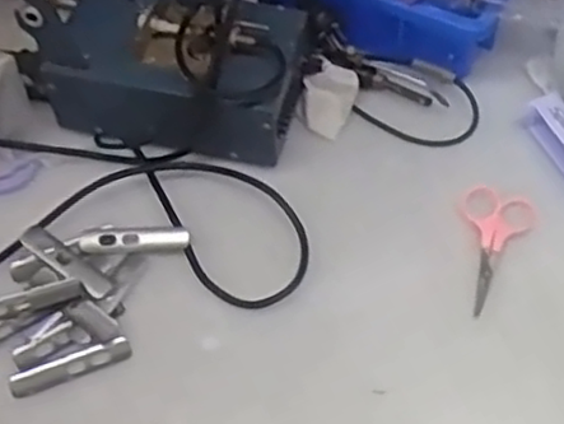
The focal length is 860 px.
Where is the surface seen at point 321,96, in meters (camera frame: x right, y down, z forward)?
(0.032, -0.094, 0.703)

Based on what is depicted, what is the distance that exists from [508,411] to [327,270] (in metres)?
0.159

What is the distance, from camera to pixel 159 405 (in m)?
0.575

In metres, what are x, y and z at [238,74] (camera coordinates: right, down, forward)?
(-0.031, -0.100, 0.639)

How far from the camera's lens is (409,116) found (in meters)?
0.707

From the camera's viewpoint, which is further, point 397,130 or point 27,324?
point 397,130

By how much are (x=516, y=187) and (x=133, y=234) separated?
11.51 inches

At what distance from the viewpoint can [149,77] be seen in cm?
63.1

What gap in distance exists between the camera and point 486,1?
26.36 inches

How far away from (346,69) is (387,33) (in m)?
0.043

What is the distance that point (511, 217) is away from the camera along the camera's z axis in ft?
2.095

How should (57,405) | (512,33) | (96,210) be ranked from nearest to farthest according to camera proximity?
(57,405)
(96,210)
(512,33)

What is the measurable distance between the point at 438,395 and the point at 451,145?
0.733 feet

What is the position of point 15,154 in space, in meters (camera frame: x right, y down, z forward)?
(-0.201, -0.043, 0.682)

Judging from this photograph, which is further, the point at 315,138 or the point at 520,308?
the point at 315,138

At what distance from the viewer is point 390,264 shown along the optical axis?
0.617m

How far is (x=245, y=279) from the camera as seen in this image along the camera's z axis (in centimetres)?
61.3

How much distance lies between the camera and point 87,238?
2.096 ft

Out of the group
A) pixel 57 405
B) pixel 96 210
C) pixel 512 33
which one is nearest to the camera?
pixel 57 405

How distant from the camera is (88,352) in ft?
1.938

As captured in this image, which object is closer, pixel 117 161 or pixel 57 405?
pixel 57 405

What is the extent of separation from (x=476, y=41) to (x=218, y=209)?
24.8 centimetres

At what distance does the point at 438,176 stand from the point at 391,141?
0.053m
